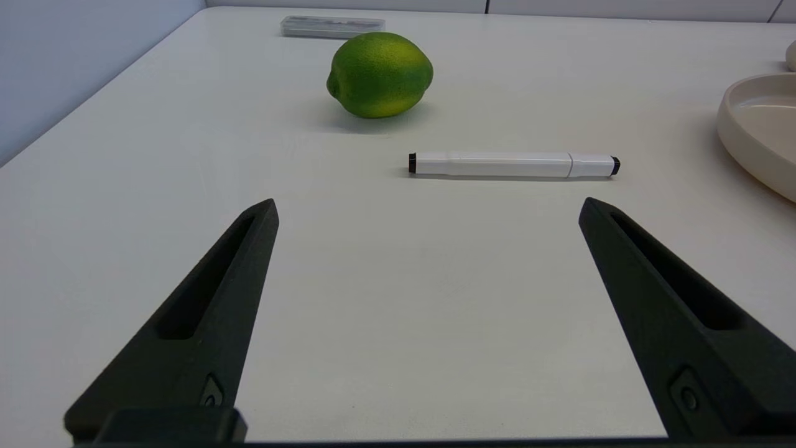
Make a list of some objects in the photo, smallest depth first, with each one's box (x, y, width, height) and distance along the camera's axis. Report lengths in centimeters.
- white marker pen: [409, 152, 211, 26]; 28.8 cm
- green lime: [326, 32, 107, 86]; 30.8 cm
- beige round object: [717, 73, 79, 129]; 34.7 cm

